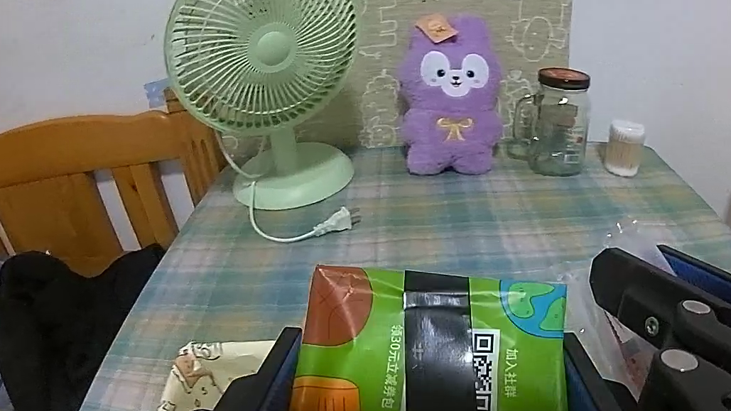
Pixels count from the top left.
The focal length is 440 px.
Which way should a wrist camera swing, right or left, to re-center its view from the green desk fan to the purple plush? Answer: right
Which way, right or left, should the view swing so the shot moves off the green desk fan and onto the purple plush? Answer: right
